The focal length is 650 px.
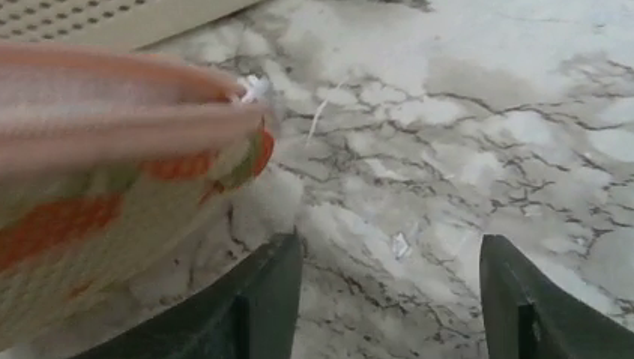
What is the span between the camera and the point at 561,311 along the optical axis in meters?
0.093

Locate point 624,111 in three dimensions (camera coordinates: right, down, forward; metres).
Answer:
(0.121, -0.027, 0.241)

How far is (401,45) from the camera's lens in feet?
1.006

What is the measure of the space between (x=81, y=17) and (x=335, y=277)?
198 millimetres

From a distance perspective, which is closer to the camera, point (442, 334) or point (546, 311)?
point (546, 311)

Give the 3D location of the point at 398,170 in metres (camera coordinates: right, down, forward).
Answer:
(0.036, -0.004, 0.281)

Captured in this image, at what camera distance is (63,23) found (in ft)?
1.194

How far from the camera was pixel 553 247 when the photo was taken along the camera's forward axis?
23.6 cm

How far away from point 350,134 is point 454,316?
9.9cm

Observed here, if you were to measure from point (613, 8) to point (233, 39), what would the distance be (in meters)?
0.199

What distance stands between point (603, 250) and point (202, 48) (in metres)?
0.242

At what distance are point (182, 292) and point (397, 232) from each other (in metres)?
0.108

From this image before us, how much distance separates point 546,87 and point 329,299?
0.127m

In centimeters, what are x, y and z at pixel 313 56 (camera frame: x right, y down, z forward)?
(-0.1, -6.2, 33.1)

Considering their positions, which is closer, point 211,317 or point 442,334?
point 211,317

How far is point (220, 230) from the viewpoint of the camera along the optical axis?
1.038 feet

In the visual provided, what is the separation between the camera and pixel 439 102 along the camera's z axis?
0.284m

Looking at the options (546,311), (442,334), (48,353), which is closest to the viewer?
(546,311)

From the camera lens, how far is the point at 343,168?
0.296 meters

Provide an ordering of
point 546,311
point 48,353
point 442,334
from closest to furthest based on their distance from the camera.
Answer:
point 546,311
point 442,334
point 48,353

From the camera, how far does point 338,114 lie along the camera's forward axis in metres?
0.309

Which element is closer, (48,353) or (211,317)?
(211,317)

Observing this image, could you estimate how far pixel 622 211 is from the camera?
0.748 feet
